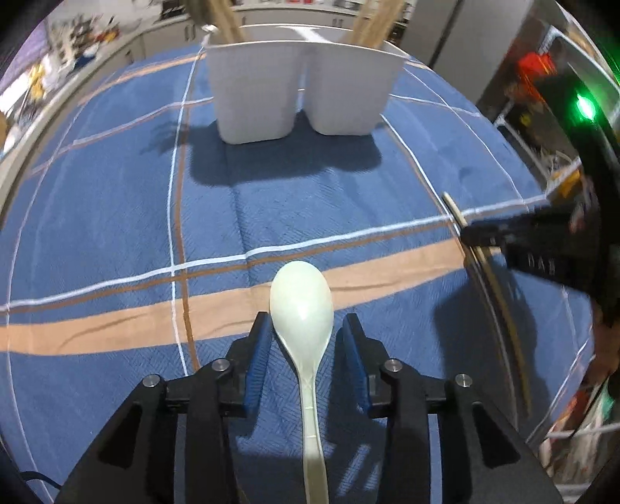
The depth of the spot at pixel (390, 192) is 18.1 cm.
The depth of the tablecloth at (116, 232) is 13.4 cm.
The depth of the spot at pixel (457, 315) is 14.5 cm.
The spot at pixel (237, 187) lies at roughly 16.2 cm from the camera.
